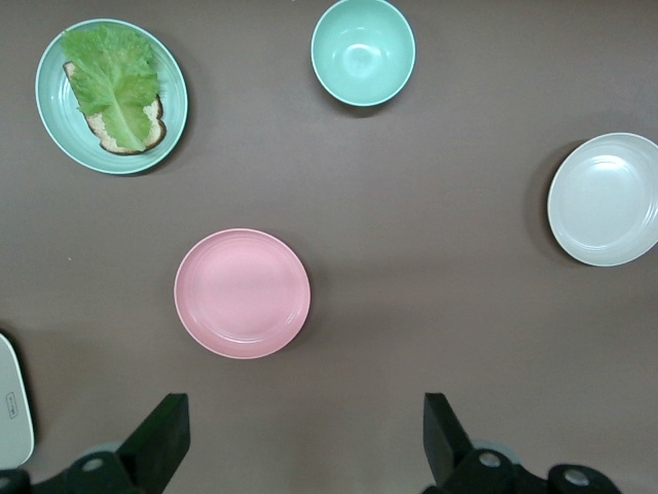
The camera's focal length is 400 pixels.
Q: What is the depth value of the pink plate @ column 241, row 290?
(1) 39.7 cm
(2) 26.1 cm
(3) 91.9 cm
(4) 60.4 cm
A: 4
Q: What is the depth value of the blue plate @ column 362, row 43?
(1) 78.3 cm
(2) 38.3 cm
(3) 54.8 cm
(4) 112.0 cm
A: 3
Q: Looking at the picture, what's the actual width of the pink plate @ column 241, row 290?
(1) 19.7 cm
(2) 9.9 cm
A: 1
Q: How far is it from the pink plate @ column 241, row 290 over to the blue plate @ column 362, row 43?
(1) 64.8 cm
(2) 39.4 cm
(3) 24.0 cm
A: 2
